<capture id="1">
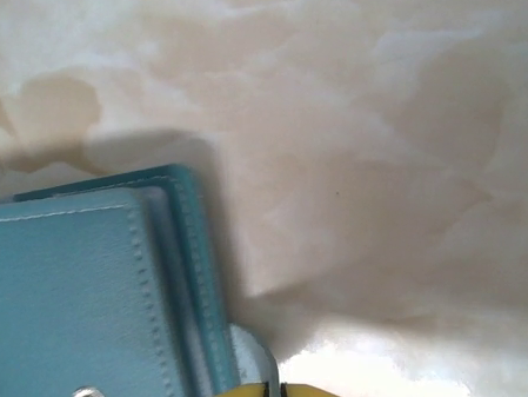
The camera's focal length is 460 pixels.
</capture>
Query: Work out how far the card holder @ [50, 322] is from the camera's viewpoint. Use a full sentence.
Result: The card holder @ [50, 322] appears at a camera distance of 11.3 cm.
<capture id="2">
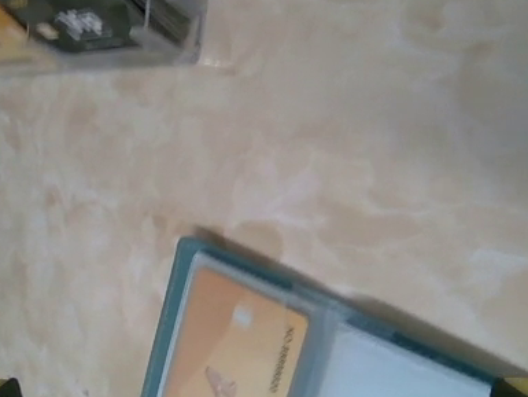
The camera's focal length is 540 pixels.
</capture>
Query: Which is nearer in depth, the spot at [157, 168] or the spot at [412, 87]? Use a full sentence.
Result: When the spot at [157, 168] and the spot at [412, 87] are compared by distance to the camera, the closer is the spot at [412, 87].
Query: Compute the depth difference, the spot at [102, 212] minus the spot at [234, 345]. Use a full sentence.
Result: Measured from the camera, the spot at [102, 212] sits behind the spot at [234, 345] by 7.5 cm.
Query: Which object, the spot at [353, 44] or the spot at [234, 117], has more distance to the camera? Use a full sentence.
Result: Of the two, the spot at [353, 44] and the spot at [234, 117], the farther is the spot at [234, 117].
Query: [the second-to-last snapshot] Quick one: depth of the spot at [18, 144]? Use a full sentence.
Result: Along the camera's viewing axis, the spot at [18, 144] is 13.1 cm out.
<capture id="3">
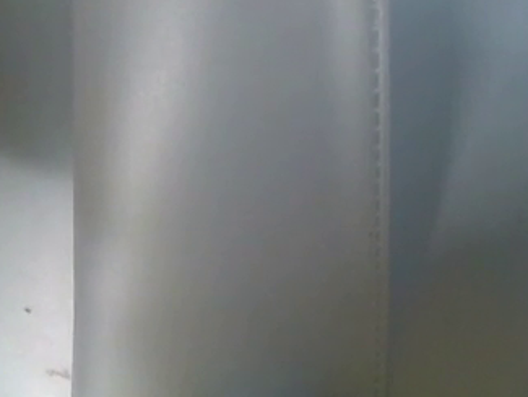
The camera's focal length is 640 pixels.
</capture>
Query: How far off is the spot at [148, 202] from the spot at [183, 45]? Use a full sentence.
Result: From the spot at [183, 45] to the spot at [148, 202] it is 2.3 cm.
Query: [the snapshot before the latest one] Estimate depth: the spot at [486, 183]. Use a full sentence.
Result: The image puts the spot at [486, 183] at a depth of 16.3 cm.
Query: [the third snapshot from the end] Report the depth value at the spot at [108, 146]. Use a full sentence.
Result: Measured from the camera, the spot at [108, 146] is 12.4 cm away.
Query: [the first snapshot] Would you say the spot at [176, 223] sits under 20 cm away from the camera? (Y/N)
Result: Y.
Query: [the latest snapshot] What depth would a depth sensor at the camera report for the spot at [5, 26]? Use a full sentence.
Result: The spot at [5, 26] appears at a camera distance of 11.2 cm.
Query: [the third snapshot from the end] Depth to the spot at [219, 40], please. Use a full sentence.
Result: As far as I can tell, the spot at [219, 40] is 11.2 cm from the camera.
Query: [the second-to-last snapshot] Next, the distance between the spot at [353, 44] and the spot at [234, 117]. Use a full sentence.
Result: The 3D distance between the spot at [353, 44] and the spot at [234, 117] comes to 5.9 cm.
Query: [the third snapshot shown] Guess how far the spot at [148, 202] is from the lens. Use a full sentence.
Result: Looking through the camera, the spot at [148, 202] is about 9.4 cm away.
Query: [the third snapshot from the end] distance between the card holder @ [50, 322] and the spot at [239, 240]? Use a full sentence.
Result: The distance separating the card holder @ [50, 322] and the spot at [239, 240] is roughly 5.1 cm.
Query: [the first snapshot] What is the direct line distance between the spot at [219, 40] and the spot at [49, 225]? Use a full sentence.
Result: As the crow flies, the spot at [219, 40] to the spot at [49, 225] is 5.9 cm.
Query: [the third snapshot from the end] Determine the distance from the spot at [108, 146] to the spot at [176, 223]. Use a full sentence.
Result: The segment joining the spot at [108, 146] and the spot at [176, 223] has a length of 3.2 cm.
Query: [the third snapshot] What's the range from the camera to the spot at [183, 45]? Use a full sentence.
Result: Looking through the camera, the spot at [183, 45] is about 8.7 cm away.
